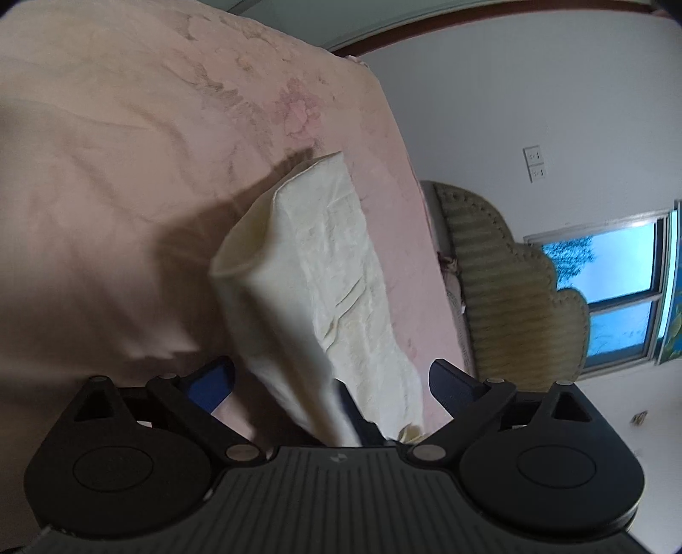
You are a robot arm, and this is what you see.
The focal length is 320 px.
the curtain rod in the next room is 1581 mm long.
**How far does the camera sit from the padded olive headboard @ x=512, y=290, in m? Answer in JSON.**
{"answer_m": 1.468}

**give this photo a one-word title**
bedroom

**Length of the straight line joining the point at x=521, y=422 and the cream-white pants @ x=337, y=264, in m? Answer in JSON.**
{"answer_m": 0.168}

**Camera-to-point at x=205, y=177 range, in m? Answer in JSON.**
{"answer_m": 0.139}

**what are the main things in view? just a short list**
bed, folded cream cloth, headboard, window, wall outlet, black gripper

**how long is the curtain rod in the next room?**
the curtain rod in the next room is 1581 mm long.

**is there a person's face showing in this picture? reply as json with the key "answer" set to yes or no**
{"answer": "no"}

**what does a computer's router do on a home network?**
it passes data between the devices at home and the internet.

**Compute the depth of the cream-white pants @ x=337, y=264 in camera coordinates. Measure in m. Answer in JSON.**
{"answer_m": 0.225}

